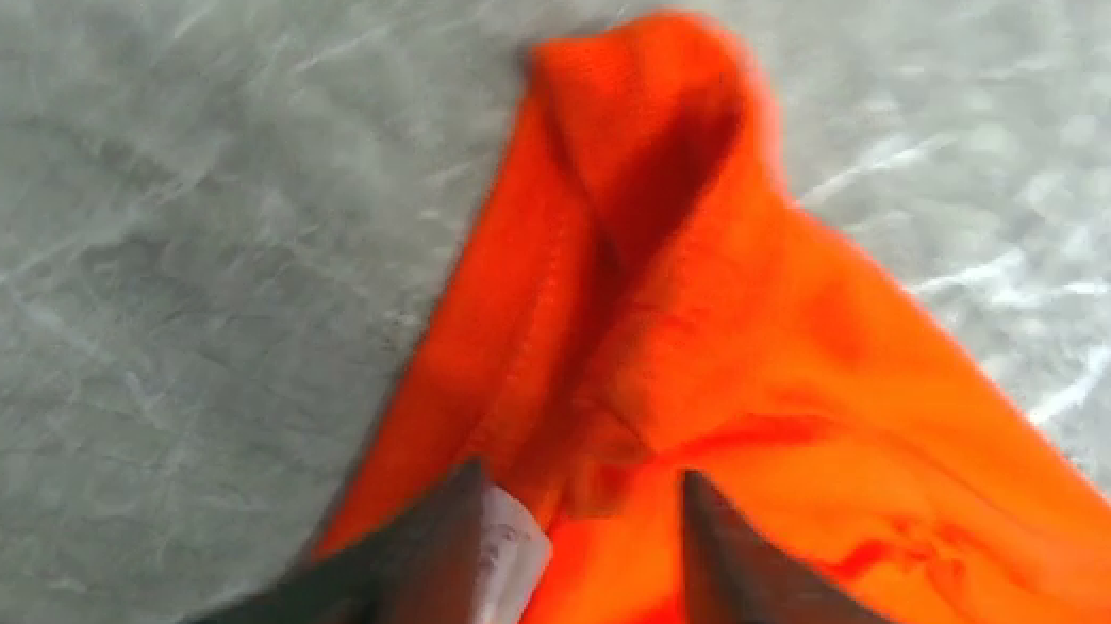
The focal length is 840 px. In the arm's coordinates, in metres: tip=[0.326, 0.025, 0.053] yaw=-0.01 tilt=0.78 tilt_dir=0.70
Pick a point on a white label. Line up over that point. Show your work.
White label: pixel (507, 571)
Going straight down, the gripper lands at: (489, 417)
Gap right in the picture ≈ -0.005 m, ignoring height (the point only appears right of the landing spot because of the viewpoint)
Gap up in the picture ≈ -0.029 m
Picture right, in the arm's axes = (cos(yaw), sin(yaw)) = (cos(-0.01), sin(-0.01)) = (1.000, -0.010)
Picture up, in the arm's axes = (-sin(yaw), cos(yaw)) = (0.010, 1.000)
Move = gap right * picture right + gap up * picture up = -0.005 * (1.000, -0.010) + (-0.029) * (0.010, 1.000) = (-0.005, -0.029) m
Target = tip + move = (0.326, 0.025) + (-0.005, -0.029) = (0.321, -0.004) m
Distance to move = sqrt((-0.005)^2 + (-0.029)^2) = 0.029 m
Lined up already (within 0.02 m)? 0.029 >= 0.02, so no
